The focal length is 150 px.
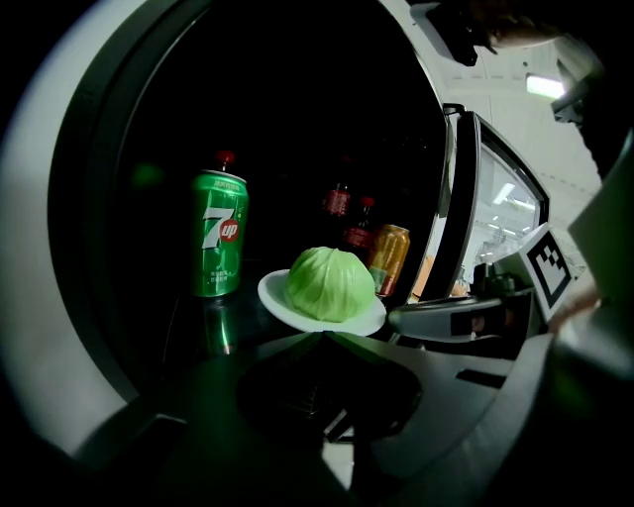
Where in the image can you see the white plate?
(283, 301)

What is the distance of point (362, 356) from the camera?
6.3cm

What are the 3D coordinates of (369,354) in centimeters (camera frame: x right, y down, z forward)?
(2.5, 4.9, 6.2)

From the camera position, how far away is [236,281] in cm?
12.6

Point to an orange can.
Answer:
[388, 258]

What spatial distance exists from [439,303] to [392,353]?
0.094 m

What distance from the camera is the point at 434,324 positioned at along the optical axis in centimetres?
10.6

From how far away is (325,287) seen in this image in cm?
12.6

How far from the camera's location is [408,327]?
12.5 cm

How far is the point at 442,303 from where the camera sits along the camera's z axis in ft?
0.361

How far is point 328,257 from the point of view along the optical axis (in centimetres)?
14.0

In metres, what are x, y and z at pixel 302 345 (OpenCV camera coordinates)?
(-0.009, 0.055, 0.081)

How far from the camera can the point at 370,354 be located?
0.061 m
